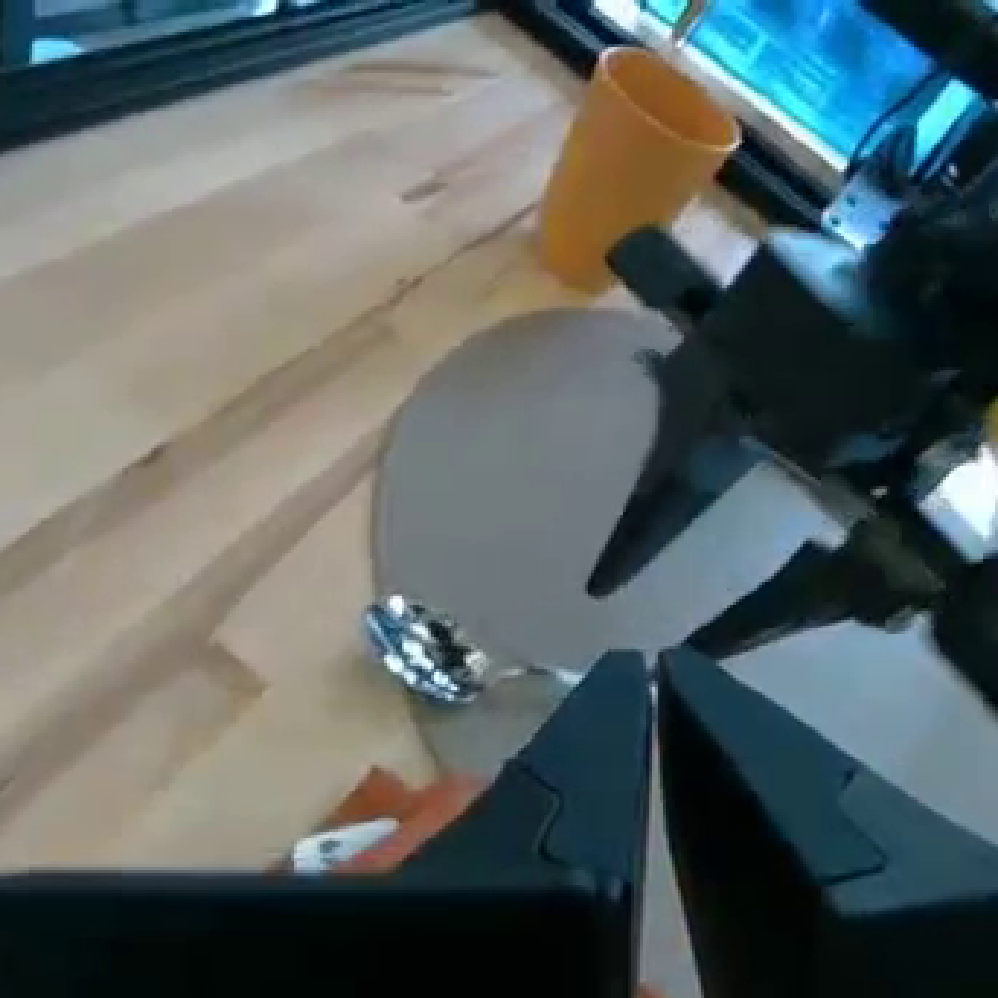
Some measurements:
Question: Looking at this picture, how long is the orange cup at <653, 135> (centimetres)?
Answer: 11.7 cm

